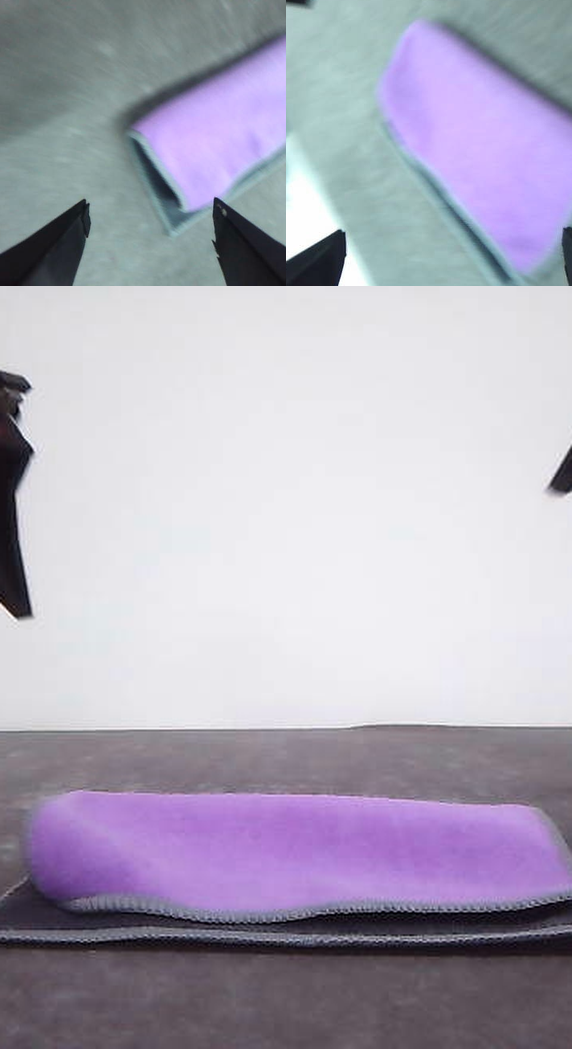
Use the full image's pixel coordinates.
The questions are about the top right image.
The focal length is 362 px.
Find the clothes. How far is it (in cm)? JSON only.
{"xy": [496, 147], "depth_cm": 27.5}
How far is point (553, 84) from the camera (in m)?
0.264
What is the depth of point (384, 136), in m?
0.387
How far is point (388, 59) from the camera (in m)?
0.399
